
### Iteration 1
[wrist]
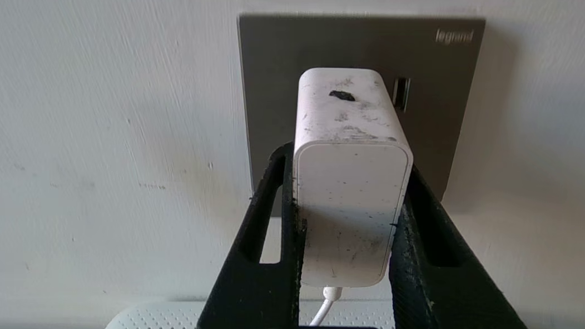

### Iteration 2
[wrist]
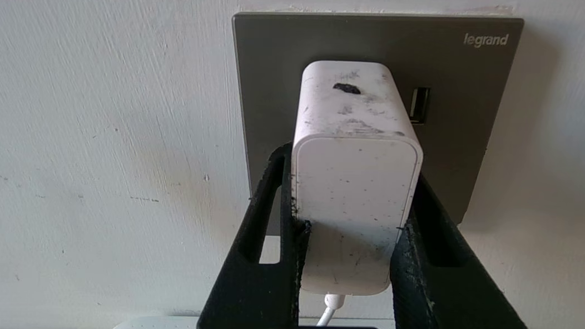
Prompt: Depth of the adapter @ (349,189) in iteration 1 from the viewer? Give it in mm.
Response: 98 mm

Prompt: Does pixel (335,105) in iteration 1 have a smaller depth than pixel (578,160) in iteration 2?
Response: Yes

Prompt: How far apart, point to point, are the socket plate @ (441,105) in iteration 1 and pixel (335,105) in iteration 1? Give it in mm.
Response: 65 mm

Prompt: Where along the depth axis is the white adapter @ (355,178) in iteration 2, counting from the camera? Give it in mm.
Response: 88 mm

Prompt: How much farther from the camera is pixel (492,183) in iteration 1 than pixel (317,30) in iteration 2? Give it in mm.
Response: 58 mm

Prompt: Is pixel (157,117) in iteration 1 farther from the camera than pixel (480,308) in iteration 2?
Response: Yes

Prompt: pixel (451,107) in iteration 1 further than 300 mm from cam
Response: No

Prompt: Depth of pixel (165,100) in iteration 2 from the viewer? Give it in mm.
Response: 150 mm

